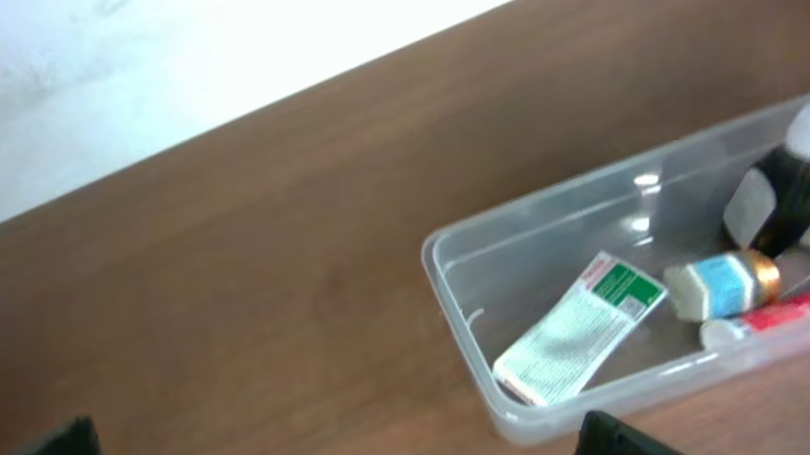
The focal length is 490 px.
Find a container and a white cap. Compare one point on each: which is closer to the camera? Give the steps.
Container: pixel (637, 208), depth: about 35.0 cm
White cap: pixel (798, 139), depth: about 29.9 cm
Comparison: 29.9 < 35.0
Closer to the camera: white cap
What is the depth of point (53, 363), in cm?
46.1
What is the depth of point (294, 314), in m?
0.430
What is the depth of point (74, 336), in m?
0.474
